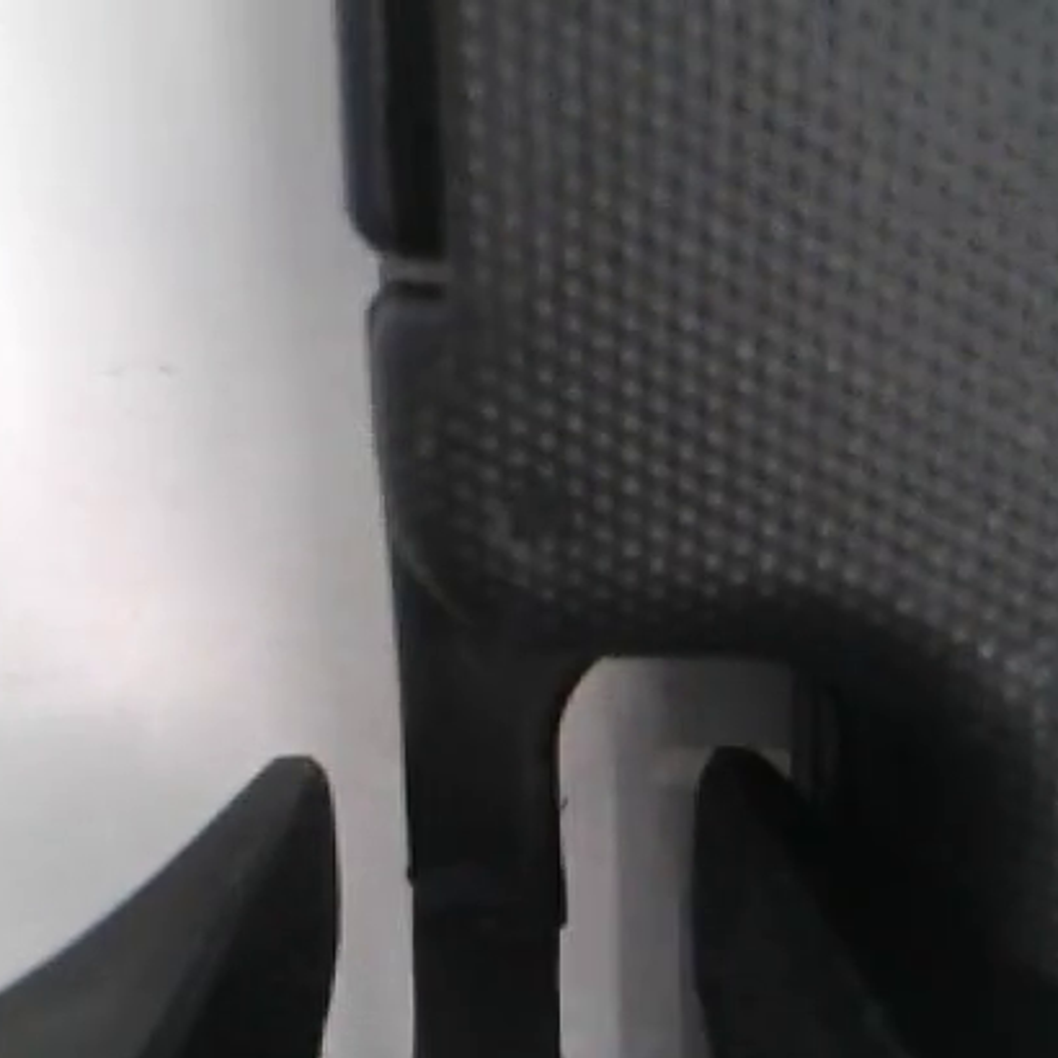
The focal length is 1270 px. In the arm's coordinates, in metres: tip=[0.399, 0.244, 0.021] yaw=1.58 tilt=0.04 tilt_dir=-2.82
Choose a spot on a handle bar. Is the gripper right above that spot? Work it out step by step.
Handle bar: pixel (478, 855)
Going straight down, the gripper lands at: (511, 914)
Error right in the image ≈ -0.003 m
Error up in the image ≈ 0.007 m
Image right, in the arm's axes = (cos(yaw), sin(yaw)) = (cos(1.58), sin(1.58)) = (-0.009, 1.000)
Image up, in the arm's axes = (-sin(yaw), cos(yaw)) = (-1.000, -0.009)
Move = error right * image right + error up * image up = -0.003 * (-0.009, 1.000) + 0.007 * (-1.000, -0.009) = (-0.007, -0.003) m
Target = tip + move = (0.399, 0.244) + (-0.007, -0.003) = (0.392, 0.241) m
Distance to move = sqrt((-0.007)^2 + (-0.003)^2) = 0.008 m
Lined up (within 0.02 m)? 0.008 < 0.02, so yes
